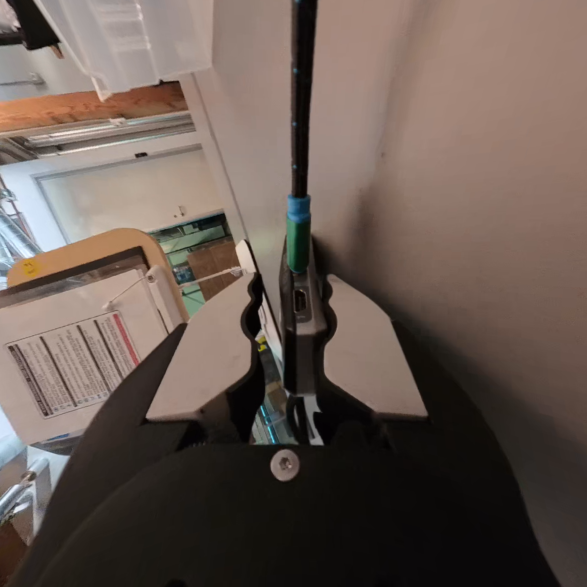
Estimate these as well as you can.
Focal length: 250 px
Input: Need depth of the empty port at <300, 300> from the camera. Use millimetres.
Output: 109 mm
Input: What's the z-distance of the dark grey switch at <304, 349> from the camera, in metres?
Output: 0.10 m
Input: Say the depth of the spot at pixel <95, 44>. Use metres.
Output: 0.17 m
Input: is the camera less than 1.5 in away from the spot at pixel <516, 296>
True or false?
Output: false
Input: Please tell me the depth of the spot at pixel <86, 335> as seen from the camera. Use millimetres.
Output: 357 mm
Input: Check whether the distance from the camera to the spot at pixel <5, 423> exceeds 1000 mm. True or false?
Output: true
